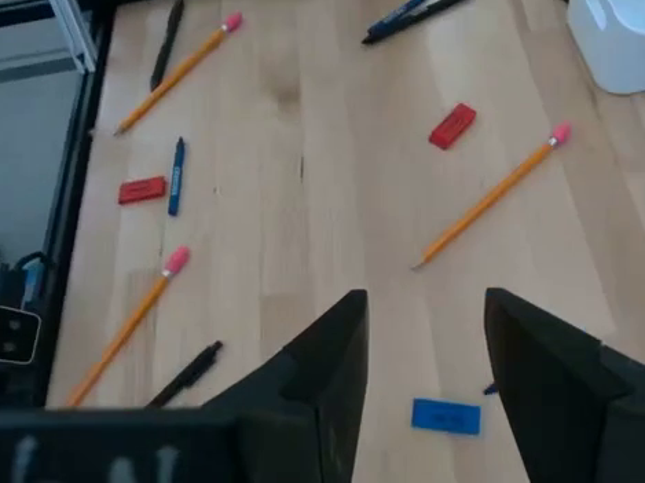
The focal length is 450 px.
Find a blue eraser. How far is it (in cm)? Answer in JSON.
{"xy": [446, 414], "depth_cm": 32.9}
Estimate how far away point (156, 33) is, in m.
0.539
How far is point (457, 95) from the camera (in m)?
0.450
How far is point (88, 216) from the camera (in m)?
0.443
